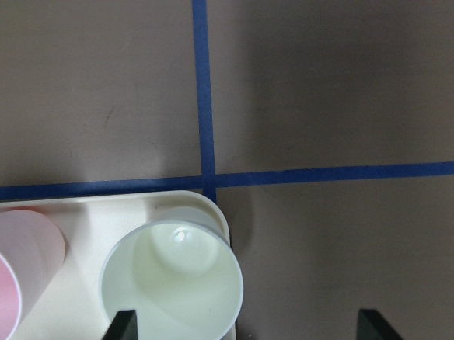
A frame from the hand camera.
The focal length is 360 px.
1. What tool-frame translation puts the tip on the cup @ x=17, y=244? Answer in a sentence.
Go 5.1 inches left, 0.8 inches up and 1.8 inches forward.
